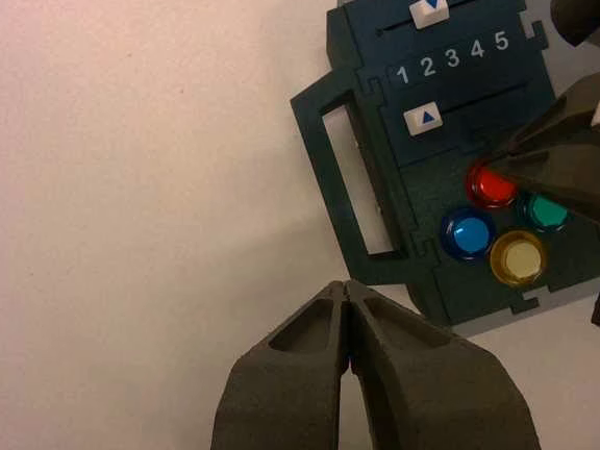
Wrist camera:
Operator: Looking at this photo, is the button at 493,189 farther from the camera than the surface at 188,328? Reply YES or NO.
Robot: NO
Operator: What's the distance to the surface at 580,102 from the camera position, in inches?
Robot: 6.9 inches
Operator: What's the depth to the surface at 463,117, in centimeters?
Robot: 25.5 centimeters
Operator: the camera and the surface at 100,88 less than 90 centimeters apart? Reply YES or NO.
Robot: YES
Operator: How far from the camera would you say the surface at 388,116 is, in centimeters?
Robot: 25.7 centimeters
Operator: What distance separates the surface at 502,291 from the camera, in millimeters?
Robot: 263 millimeters
